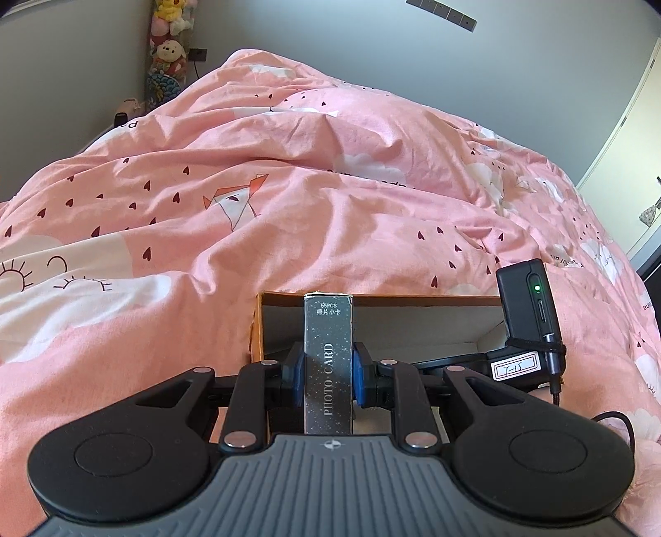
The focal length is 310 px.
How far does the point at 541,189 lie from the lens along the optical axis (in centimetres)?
90.6

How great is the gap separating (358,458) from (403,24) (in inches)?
77.25

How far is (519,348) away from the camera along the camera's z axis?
0.192 metres

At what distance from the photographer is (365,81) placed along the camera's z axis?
1592 millimetres

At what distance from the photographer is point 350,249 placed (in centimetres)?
38.2

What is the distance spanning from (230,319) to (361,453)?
0.261 m

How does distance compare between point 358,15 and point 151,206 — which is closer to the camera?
point 151,206

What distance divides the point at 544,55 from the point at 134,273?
7.696ft

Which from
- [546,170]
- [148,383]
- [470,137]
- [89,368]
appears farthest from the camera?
[546,170]

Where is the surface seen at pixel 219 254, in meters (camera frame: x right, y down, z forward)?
(-0.119, -0.023, 0.310)

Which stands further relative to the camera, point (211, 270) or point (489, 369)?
point (211, 270)

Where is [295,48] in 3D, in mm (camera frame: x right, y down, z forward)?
(-210, -1329, 1436)

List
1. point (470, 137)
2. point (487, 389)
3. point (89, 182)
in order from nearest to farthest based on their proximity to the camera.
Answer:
point (487, 389), point (89, 182), point (470, 137)

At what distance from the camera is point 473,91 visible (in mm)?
1553

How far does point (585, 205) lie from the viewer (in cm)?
102.6

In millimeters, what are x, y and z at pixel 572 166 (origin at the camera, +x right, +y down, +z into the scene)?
(1973, -901, 1827)

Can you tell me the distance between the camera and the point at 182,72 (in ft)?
4.568

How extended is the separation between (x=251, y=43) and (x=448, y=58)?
46.33 inches

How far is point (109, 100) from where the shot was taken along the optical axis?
1084 mm

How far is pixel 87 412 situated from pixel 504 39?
2.245m

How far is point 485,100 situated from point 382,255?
1.895 metres

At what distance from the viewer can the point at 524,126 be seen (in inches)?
65.82
